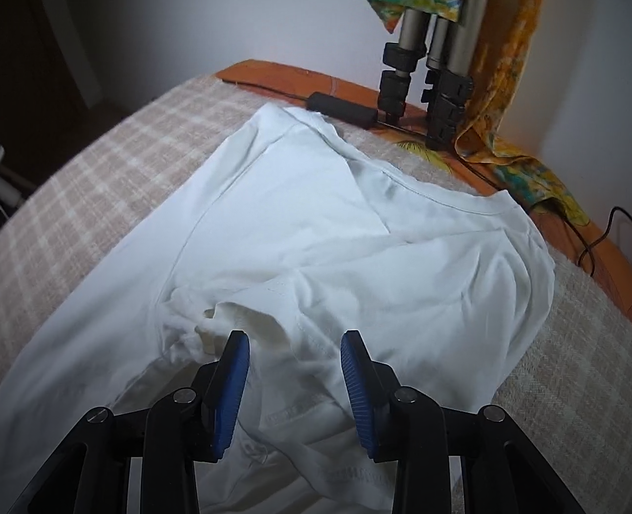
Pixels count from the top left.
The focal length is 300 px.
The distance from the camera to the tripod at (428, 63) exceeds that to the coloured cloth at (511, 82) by 3.0 cm.
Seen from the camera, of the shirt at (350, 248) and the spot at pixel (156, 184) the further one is the spot at pixel (156, 184).
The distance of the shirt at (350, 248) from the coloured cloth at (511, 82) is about 17.4 cm.
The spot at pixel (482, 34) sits 14.2 cm from the camera.
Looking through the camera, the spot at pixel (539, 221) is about 19.0 cm away.
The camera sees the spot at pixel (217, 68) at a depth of 42.7 cm.
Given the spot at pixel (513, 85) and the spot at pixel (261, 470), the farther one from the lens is the spot at pixel (513, 85).
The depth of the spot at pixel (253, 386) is 12.0 cm.
